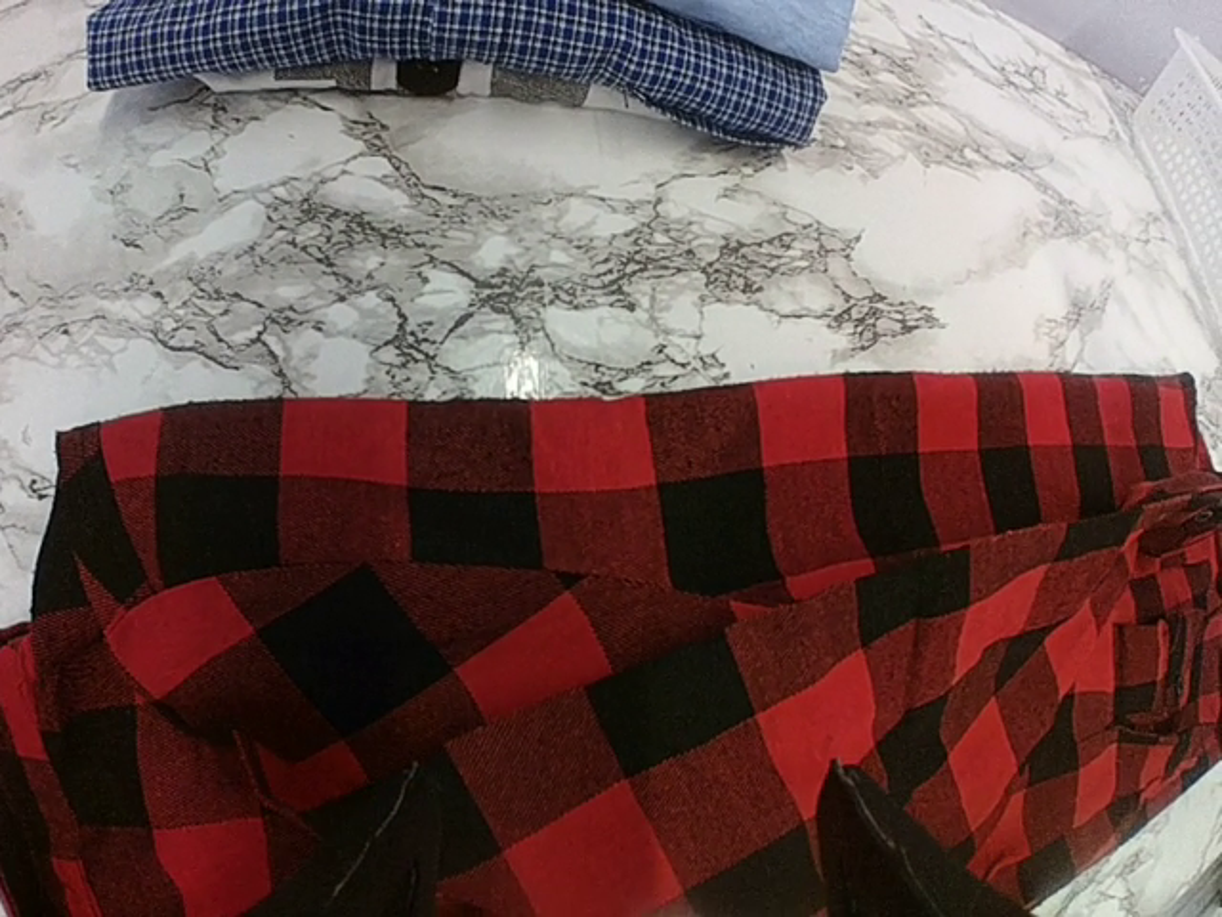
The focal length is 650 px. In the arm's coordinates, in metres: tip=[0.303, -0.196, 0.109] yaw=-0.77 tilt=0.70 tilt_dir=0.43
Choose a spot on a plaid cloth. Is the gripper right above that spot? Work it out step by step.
Plaid cloth: at (625, 616)
Spot straight below the gripper: (553, 728)
Gap right in the picture ≈ 0.024 m
Gap up in the picture ≈ 0.030 m
Picture right, in the arm's axes = (cos(yaw), sin(yaw)) = (cos(-0.77), sin(-0.77)) = (0.718, -0.696)
Picture up, in the arm's axes = (-sin(yaw), cos(yaw)) = (0.696, 0.718)
Move = gap right × picture right + gap up × picture up = 0.024 × (0.718, -0.696) + 0.030 × (0.696, 0.718) = (0.038, 0.005) m
Target = tip + move = (0.303, -0.196) + (0.038, 0.005) = (0.341, -0.191) m
Distance to move = √(0.038² + 0.005²) = 0.038 m
Lined up (within 0.02 m)? 0.038 ≥ 0.02, so no
